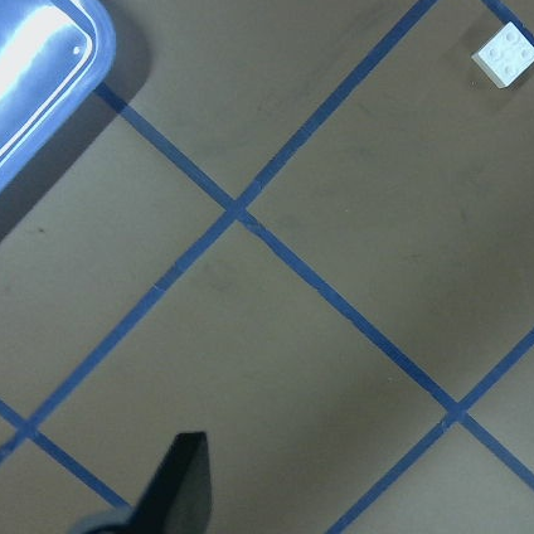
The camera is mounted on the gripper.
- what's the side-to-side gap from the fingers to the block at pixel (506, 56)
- right by 0.104 meters
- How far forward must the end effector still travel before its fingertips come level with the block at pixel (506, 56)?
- ~0.269 meters
